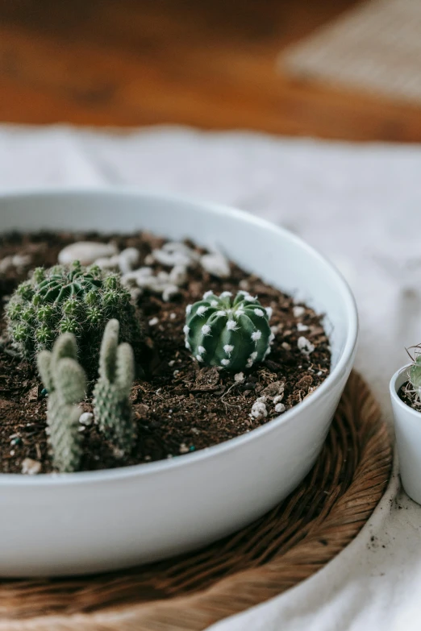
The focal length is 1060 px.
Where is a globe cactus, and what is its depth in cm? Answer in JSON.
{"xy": [69, 309], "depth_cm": 46.1}
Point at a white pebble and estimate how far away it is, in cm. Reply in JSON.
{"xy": [86, 252], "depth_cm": 57.3}
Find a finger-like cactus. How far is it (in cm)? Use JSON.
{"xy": [63, 400], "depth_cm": 39.6}
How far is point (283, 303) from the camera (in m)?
0.54
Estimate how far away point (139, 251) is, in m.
0.59
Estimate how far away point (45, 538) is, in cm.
39.9
